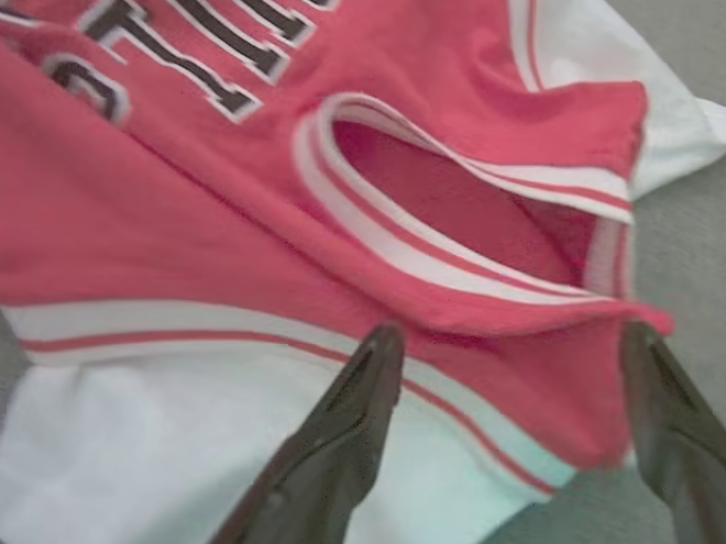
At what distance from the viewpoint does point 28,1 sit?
198mm

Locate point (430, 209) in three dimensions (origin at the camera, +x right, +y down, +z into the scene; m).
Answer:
(0.024, -0.022, 0.195)

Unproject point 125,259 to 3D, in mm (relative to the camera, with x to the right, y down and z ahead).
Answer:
(-61, -3, 164)

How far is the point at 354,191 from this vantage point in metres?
0.165

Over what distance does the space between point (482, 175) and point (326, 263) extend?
59 mm

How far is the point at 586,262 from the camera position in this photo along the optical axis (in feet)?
0.592

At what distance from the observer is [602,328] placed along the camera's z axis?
0.138m

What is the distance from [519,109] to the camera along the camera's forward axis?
19.9cm

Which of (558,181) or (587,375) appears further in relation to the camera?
(558,181)

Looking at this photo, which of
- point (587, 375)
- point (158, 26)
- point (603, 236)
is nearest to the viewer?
point (587, 375)

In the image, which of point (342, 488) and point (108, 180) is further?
point (108, 180)

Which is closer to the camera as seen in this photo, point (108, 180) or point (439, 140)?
point (108, 180)

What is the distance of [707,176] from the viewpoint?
0.233m

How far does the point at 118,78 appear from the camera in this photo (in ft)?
0.592

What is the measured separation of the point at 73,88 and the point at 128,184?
0.132 ft

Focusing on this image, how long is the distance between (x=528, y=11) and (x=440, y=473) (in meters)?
0.184

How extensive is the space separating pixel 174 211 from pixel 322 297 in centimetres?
4.5

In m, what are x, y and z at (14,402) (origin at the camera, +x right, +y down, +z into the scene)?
(-0.093, 0.035, 0.175)

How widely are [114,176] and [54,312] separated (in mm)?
41

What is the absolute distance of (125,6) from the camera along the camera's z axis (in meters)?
0.200

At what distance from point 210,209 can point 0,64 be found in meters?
0.067

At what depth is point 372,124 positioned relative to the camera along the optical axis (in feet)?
0.609

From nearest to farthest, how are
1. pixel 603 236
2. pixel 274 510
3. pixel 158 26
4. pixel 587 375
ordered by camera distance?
pixel 274 510, pixel 587 375, pixel 603 236, pixel 158 26
